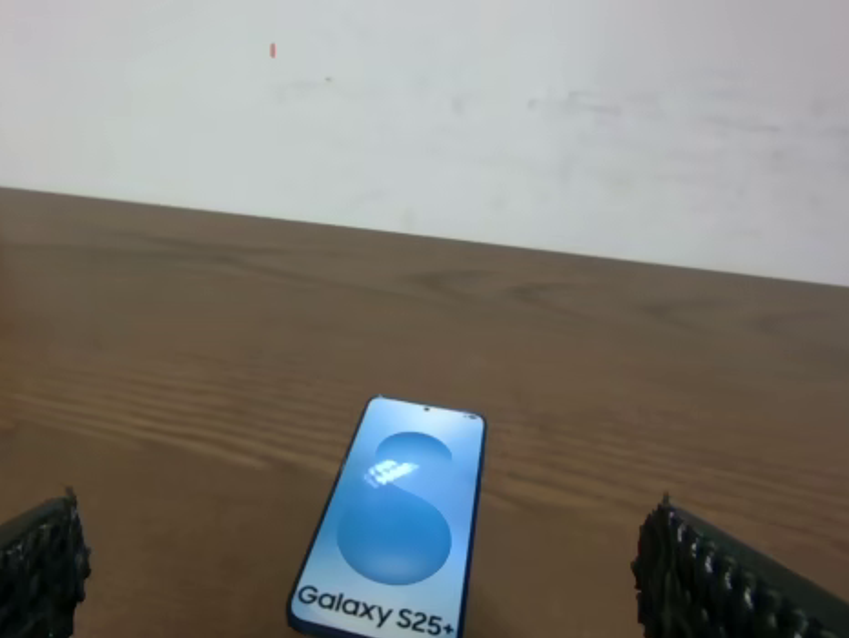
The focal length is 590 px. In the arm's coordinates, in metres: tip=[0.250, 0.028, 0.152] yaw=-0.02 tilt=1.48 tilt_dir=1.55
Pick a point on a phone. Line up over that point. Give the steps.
Phone: pixel (378, 591)
Where the gripper would land: below the picture
Gap right in the picture ≈ 0.014 m
Gap up in the picture ≈ 0.098 m
Picture right, in the arm's axes = (cos(yaw), sin(yaw)) = (cos(-0.02), sin(-0.02)) = (1.000, -0.020)
Picture up, in the arm's axes = (-sin(yaw), cos(yaw)) = (0.020, 1.000)
Move = gap right × picture right + gap up × picture up = 0.014 × (1.000, -0.020) + 0.098 × (0.020, 1.000) = (0.016, 0.098) m
Goal = tip + move = (0.250, 0.028) + (0.016, 0.098) = (0.266, 0.126) m
Length of the move = √(0.016² + 0.098²) = 0.099 m
Already lined up (within 0.02 m)? 0.099 ≥ 0.02, so no
